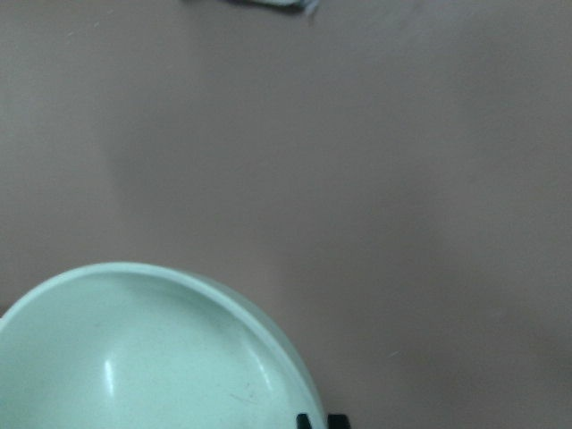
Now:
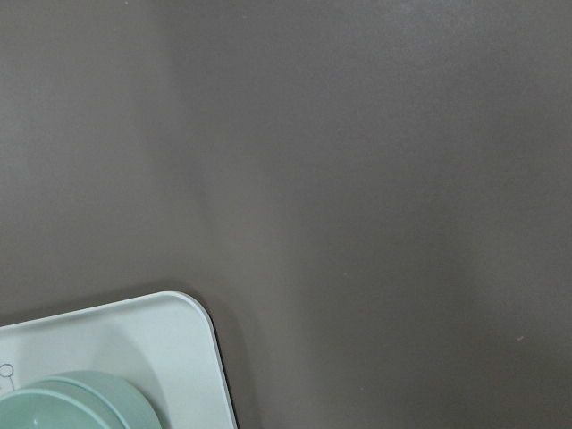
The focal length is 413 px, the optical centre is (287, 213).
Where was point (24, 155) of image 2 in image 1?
[5, 156]
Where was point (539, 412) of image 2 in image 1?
[458, 392]
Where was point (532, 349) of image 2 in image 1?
[454, 339]
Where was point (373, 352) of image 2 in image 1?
[321, 340]
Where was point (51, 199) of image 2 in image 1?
[32, 198]
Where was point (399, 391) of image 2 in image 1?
[343, 374]
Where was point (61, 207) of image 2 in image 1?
[41, 206]
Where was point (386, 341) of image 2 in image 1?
[332, 331]
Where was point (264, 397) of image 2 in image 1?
hidden
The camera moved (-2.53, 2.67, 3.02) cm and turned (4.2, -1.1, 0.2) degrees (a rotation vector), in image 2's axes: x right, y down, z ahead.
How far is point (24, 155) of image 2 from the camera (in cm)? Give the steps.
In image 1: (5, 156)
Lens distortion: small
Corrected for the turn = (5, 156) rotated by (-4.2, 1.1, -0.2) degrees = (18, 188)
Shift in y = 188 - 155 = 33 px
Pixels from centre = 188 - 213 = -25 px
Depth = (focal length * move down - pixels from centre * move ahead) / shift = (413 * 2.67 - (-25) * 3.02) / 33 = (1102.71 - (-75.5)) / 33 = 1178.21 / 33 = 35.7 cm
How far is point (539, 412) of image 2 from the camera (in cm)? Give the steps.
In image 1: (458, 392)
Lens distortion: small
Corrected for the turn = (458, 392) rotated by (-4.2, 1.1, -0.2) degrees = (474, 430)
Shift in x = 474 - 539 = -65 px
Pixels from centre = 474 - 287 = 187 px
Depth = (focal length * move right - pixels from centre * move ahead) / shift = (413 * (-2.53) - 187 * 3.02) / (-65) = (-1044.89 - 564.74) / (-65) = -1609.63 / (-65) = 24.8 cm
